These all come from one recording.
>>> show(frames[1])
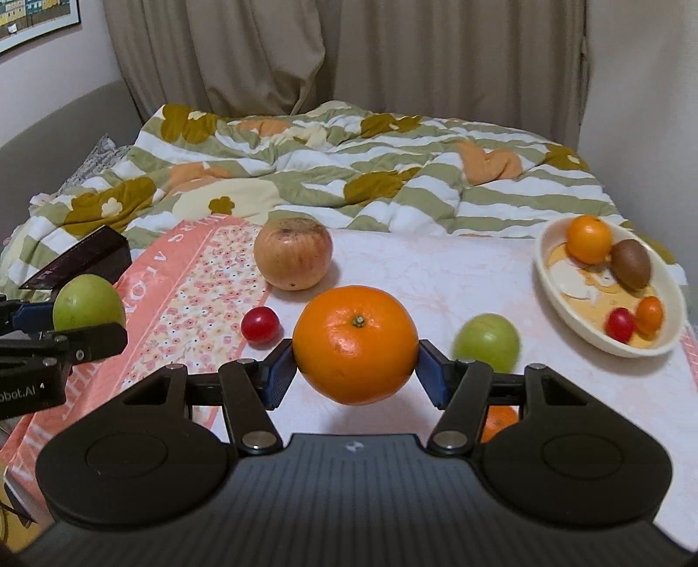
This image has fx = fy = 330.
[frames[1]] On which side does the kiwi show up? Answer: Right.
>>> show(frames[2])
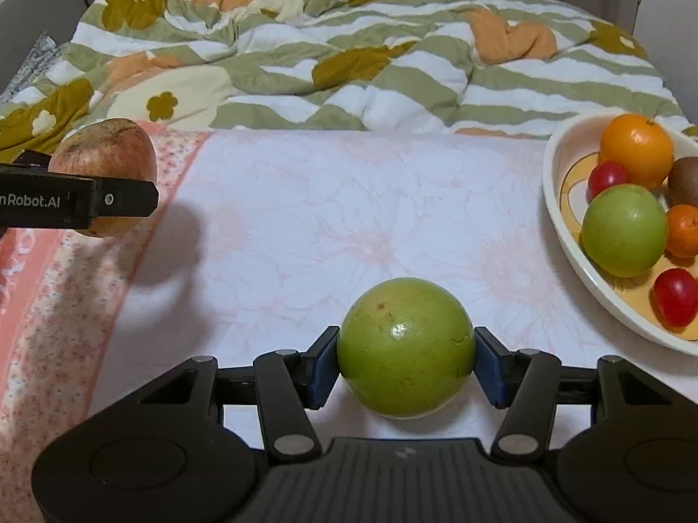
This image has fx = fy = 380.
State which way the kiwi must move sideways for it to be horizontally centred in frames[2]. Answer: Left.
